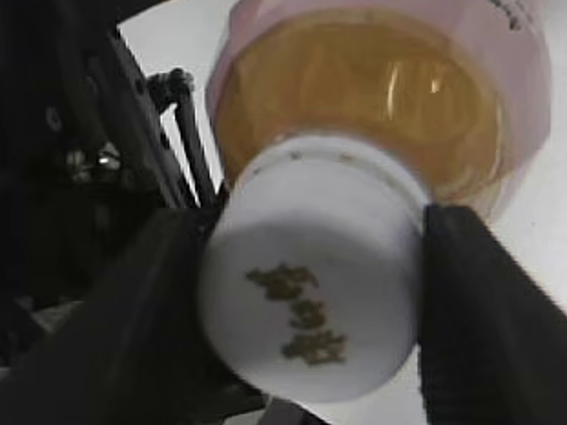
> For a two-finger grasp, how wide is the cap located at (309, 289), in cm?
2.7 cm
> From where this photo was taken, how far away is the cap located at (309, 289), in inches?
4.3 in
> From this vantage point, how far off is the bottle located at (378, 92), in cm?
14.3 cm
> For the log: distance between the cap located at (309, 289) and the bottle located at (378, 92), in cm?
4.3 cm
